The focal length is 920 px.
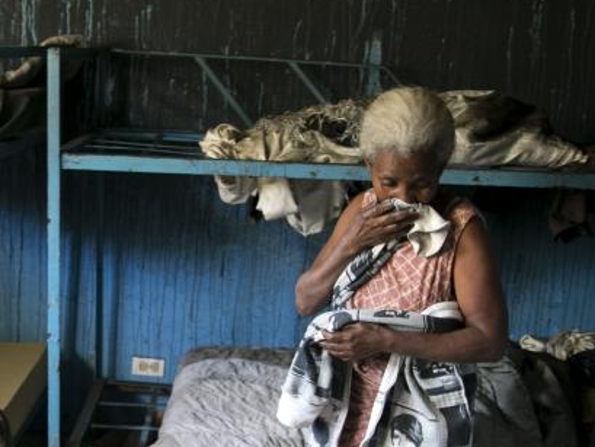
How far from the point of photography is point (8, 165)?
162 inches

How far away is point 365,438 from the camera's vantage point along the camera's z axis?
2.41m

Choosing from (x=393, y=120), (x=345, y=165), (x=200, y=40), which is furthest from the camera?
(x=200, y=40)

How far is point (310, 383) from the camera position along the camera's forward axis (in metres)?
2.45

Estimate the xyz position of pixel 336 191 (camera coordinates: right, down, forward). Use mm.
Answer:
(133, -112, 3384)

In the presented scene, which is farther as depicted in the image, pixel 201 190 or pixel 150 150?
pixel 201 190

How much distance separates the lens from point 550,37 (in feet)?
13.9

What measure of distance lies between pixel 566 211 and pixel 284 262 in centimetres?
131

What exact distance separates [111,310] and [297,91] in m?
1.32

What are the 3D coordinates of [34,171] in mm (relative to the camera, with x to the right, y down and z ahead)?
(-1198, -244, 4120)

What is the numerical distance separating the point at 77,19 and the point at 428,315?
2421mm

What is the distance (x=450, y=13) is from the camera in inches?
165

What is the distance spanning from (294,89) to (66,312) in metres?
1.47

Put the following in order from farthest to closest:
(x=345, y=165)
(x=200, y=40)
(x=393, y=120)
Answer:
(x=200, y=40) > (x=345, y=165) > (x=393, y=120)

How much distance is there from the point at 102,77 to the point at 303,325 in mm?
1456

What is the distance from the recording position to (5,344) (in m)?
4.21

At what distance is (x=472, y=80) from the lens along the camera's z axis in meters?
4.25

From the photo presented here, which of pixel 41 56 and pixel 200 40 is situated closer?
pixel 41 56

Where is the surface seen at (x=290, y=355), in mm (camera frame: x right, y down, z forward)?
(-34, 580, 4080)

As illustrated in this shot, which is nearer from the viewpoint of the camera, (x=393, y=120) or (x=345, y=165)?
(x=393, y=120)

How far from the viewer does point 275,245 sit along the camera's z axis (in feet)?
14.0

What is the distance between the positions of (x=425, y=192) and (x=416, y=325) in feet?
1.08

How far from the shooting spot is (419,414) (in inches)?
95.7
